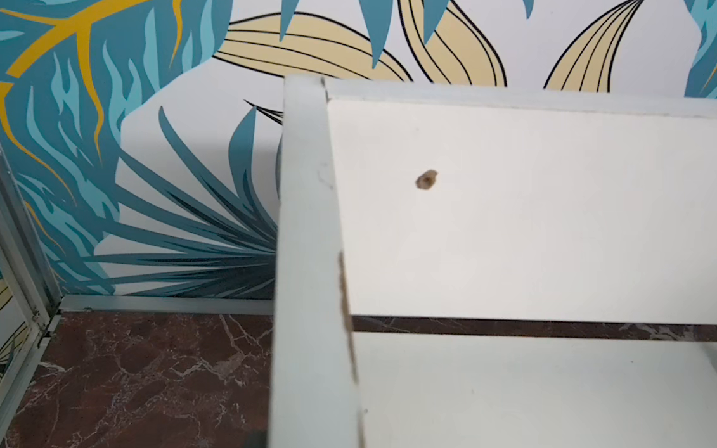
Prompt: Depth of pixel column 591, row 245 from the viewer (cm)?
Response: Roughly 15.4 cm

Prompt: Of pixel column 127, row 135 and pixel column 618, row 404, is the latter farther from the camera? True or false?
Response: False

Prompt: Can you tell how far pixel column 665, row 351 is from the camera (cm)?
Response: Roughly 21.4 cm

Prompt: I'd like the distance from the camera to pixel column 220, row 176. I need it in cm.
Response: Roughly 41.8 cm

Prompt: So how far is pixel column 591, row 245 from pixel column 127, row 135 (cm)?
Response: Roughly 38.0 cm

